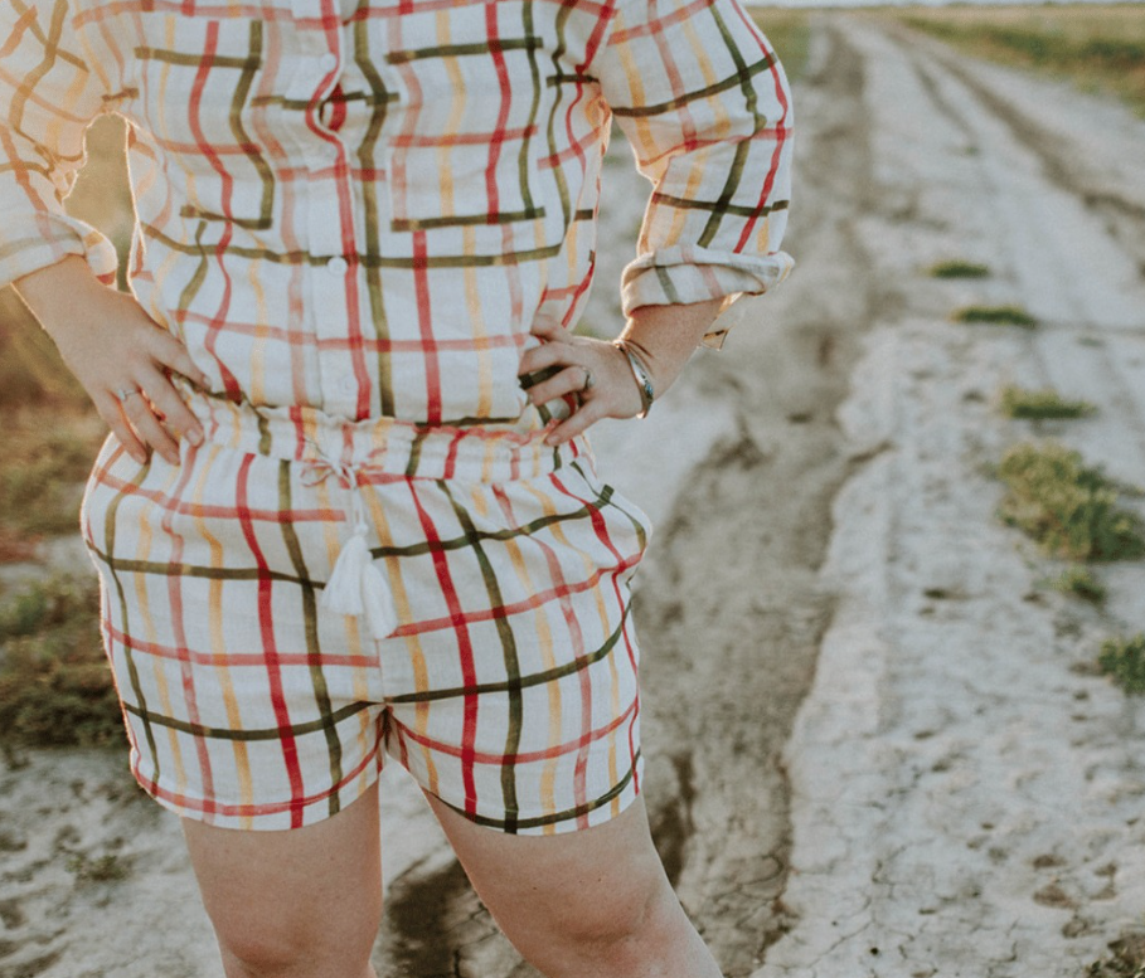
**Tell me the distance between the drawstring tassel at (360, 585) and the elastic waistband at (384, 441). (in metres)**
I get 0.1 meters.

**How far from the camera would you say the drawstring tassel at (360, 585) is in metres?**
Maybe 1.2 meters.

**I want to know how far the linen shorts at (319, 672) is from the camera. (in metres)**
About 1.2 meters from the camera.

